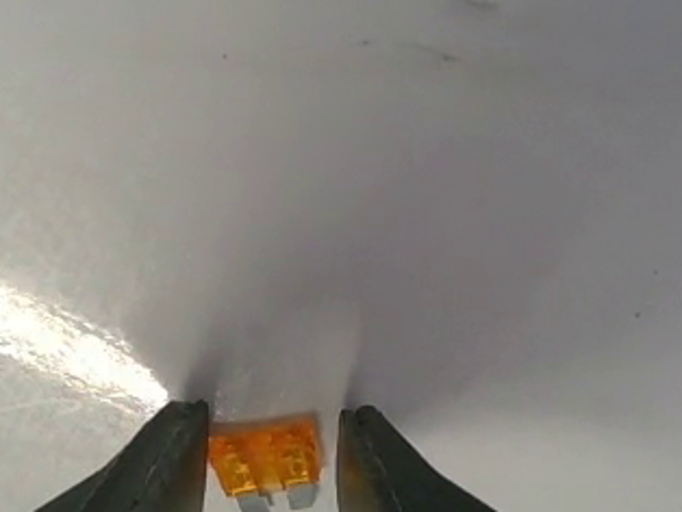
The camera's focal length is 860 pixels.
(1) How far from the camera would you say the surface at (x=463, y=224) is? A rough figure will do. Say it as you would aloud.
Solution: thirteen centimetres
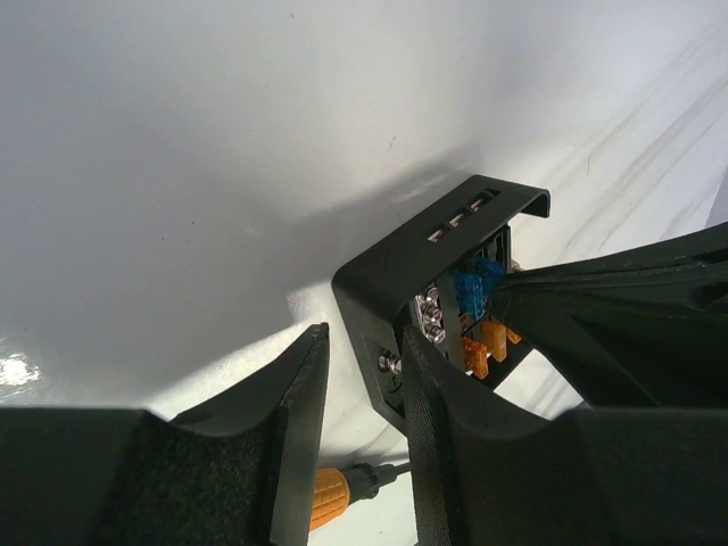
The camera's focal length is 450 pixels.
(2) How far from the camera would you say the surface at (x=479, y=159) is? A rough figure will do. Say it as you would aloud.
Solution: nineteen centimetres
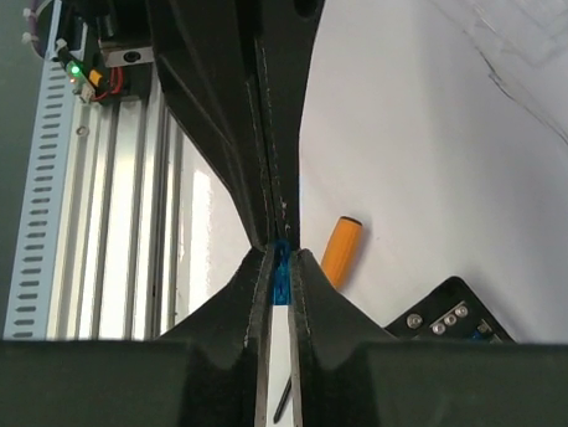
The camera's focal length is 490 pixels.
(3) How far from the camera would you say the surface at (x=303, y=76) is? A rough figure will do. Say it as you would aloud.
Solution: fourteen centimetres
